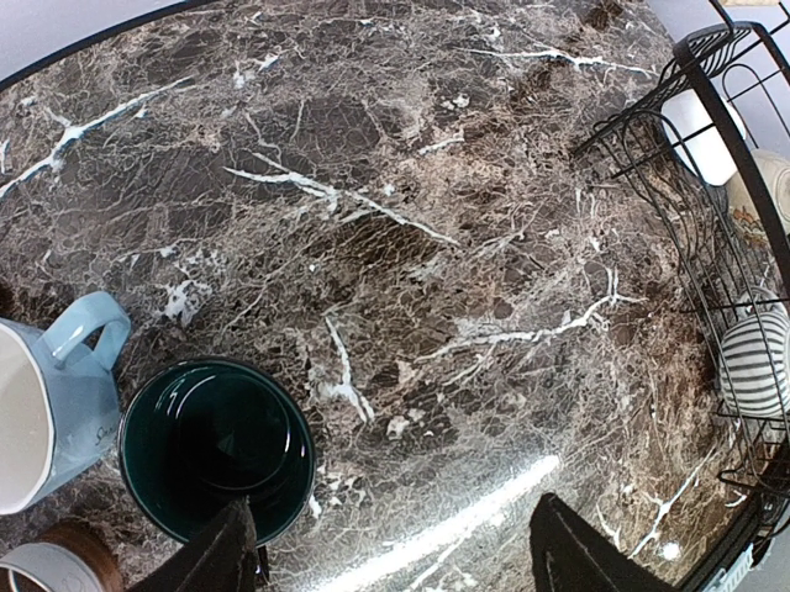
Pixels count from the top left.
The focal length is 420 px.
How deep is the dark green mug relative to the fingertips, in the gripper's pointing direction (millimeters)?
115 millimeters.
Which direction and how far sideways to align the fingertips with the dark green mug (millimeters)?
105 millimeters left.
